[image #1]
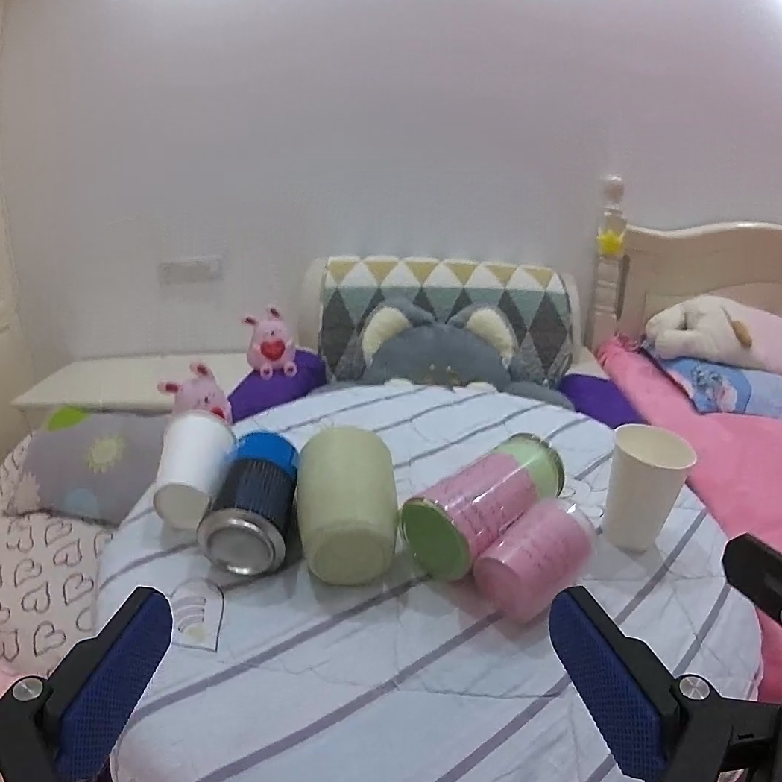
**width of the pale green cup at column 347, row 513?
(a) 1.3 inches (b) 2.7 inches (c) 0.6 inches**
b

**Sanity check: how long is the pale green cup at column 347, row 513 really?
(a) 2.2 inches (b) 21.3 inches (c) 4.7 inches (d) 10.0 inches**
c

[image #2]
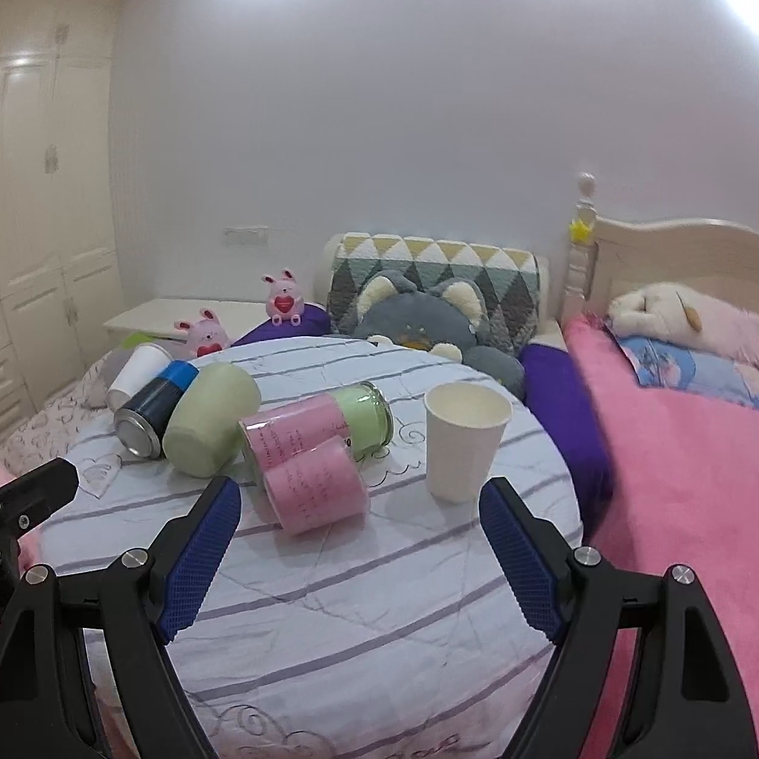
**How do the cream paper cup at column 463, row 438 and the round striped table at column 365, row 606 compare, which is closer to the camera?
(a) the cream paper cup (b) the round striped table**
b

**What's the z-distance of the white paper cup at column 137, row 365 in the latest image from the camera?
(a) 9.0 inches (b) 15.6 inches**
b

